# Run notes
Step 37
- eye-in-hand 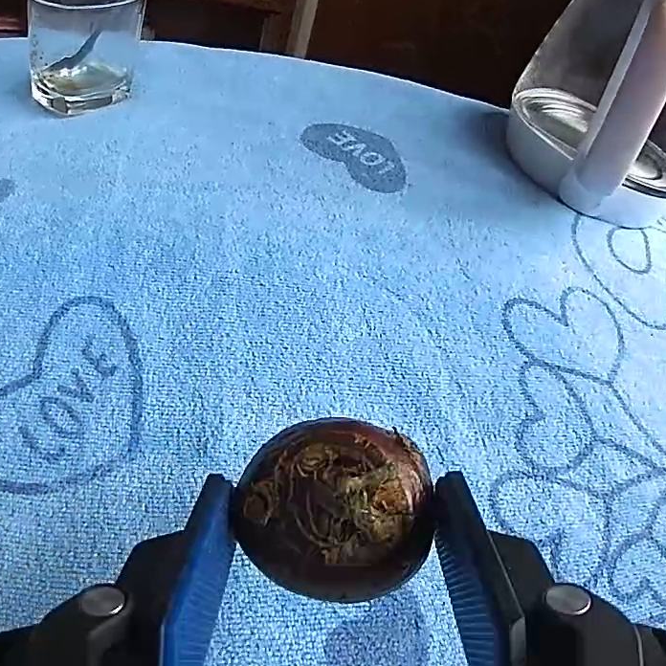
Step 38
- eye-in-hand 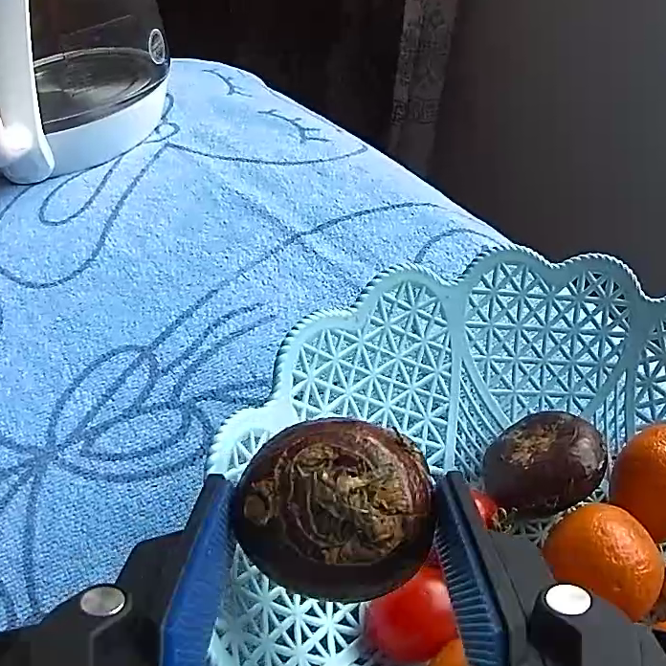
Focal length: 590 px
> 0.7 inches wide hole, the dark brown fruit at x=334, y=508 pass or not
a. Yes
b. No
b
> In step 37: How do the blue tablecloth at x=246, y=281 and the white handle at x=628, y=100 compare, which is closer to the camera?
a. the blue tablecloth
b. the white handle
a
